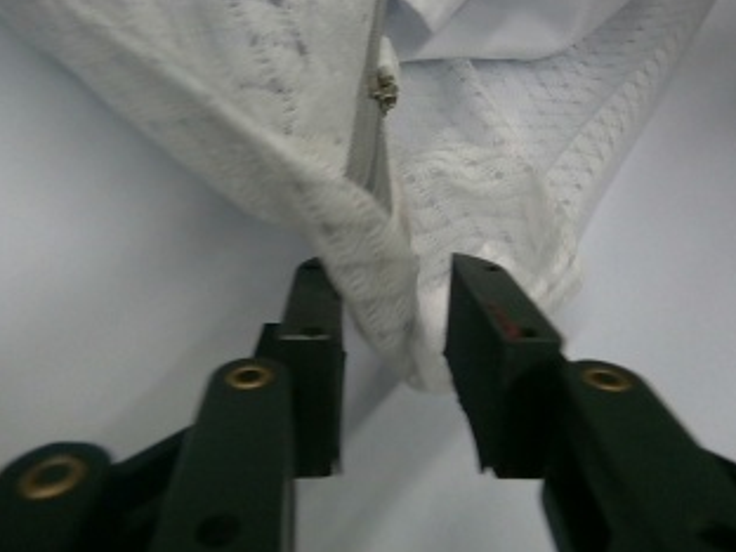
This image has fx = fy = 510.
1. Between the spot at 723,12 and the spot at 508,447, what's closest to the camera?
The spot at 508,447
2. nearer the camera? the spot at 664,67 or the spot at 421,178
The spot at 421,178
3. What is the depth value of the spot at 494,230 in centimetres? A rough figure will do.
14 cm
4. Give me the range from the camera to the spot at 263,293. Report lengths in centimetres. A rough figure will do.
14 cm
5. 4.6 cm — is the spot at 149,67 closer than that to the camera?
No
